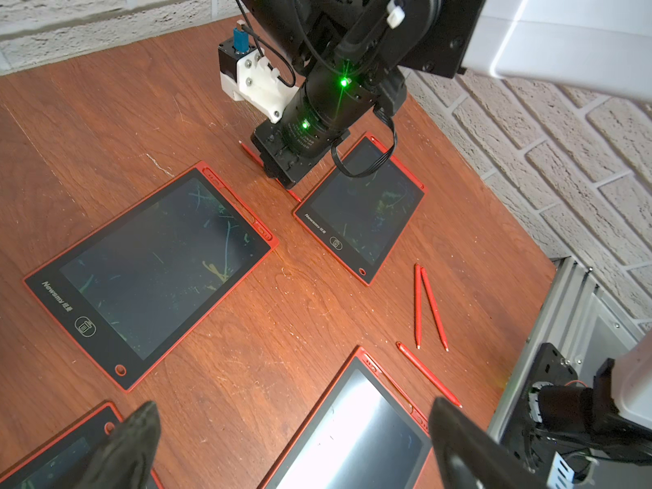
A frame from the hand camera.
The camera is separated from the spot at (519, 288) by 504 mm.
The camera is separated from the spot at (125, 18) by 356 mm.
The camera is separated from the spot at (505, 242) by 530 mm.
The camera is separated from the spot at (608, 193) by 506 mm.
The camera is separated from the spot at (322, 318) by 342 mm.
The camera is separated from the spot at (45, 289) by 236 mm.
